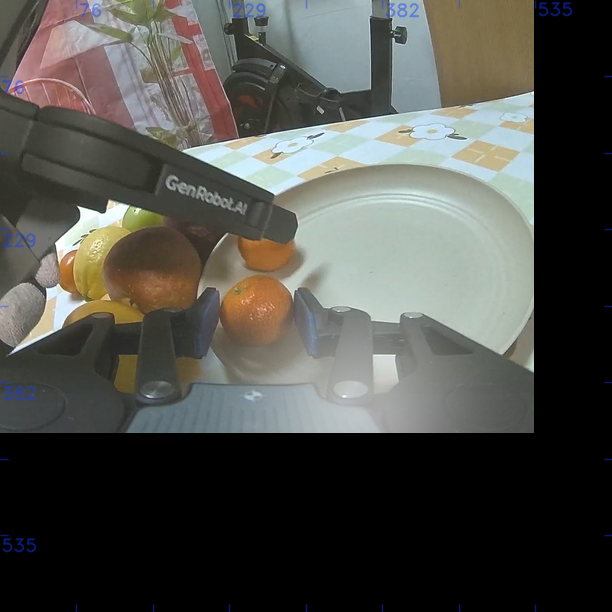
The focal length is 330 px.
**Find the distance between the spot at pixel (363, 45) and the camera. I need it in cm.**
111.9 centimetres

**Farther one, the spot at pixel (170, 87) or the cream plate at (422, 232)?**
The spot at pixel (170, 87)

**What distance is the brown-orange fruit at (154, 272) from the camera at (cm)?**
17.3 centimetres

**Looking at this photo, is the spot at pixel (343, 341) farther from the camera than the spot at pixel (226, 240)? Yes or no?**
No

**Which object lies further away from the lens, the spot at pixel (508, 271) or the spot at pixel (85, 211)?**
The spot at pixel (85, 211)

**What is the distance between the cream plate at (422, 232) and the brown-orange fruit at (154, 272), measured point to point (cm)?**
16.8 centimetres

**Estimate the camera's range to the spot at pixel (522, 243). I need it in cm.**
14.0 centimetres

